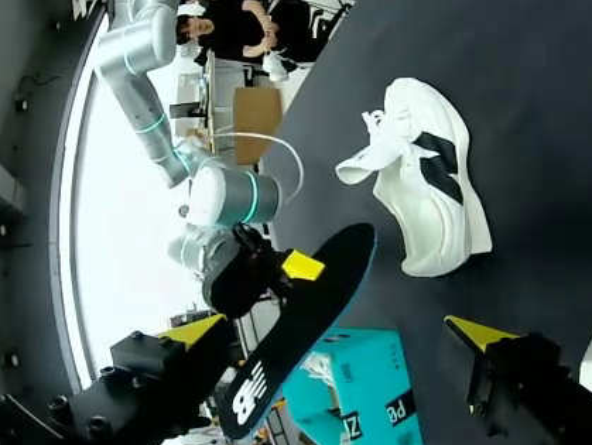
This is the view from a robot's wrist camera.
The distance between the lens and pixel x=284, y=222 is 103.0 cm.
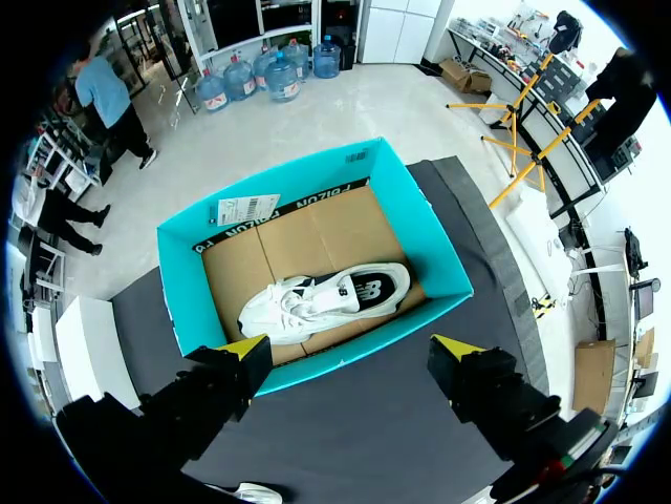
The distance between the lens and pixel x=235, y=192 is 29.1 cm.
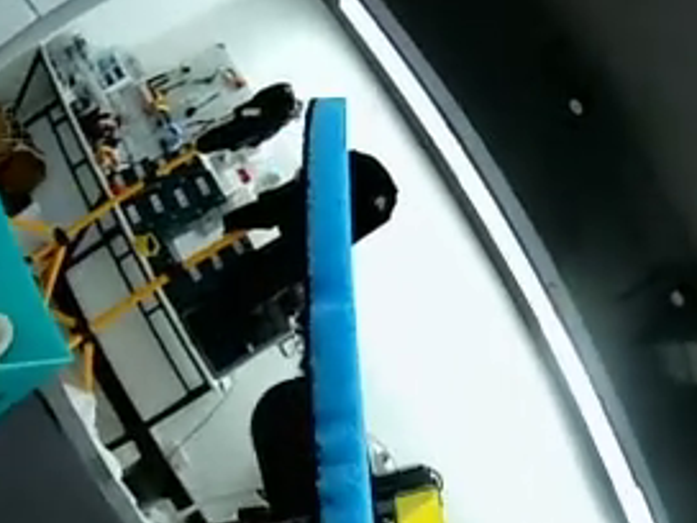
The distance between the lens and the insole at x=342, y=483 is 6.4 cm.
